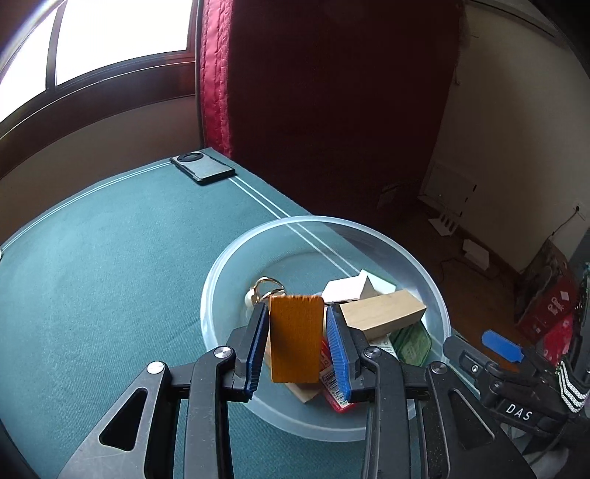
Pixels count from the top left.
Operator: Pick the nearer of the pale wooden block near x=382, y=313 and the orange block near x=295, y=337.
Robot: the orange block
Operator: Depth to the dark phone near x=203, y=168, please. Report lengths in centimetres.
Robot: about 38.2 centimeters
Operator: How far from the camera would you say the table near x=111, y=276 is in centimetres?
Robot: about 19.2 centimeters
Operator: What is the depth separation between pixel x=346, y=264 and pixel x=459, y=98, the farther of the two in centimetres?
Robot: about 84.4 centimeters
